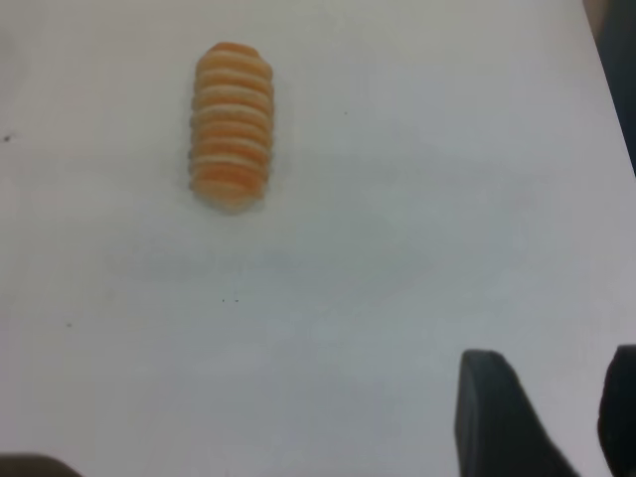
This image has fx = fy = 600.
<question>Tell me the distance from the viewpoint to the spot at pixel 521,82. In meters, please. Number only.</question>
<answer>0.543</answer>
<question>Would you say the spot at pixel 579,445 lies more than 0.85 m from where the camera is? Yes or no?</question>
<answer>no</answer>
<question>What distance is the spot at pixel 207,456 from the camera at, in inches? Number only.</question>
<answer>15.5</answer>
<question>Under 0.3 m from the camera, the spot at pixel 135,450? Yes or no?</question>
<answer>no</answer>
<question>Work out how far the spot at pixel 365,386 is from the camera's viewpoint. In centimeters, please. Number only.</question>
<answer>41.7</answer>
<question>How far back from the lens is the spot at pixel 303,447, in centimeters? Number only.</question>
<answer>39.8</answer>
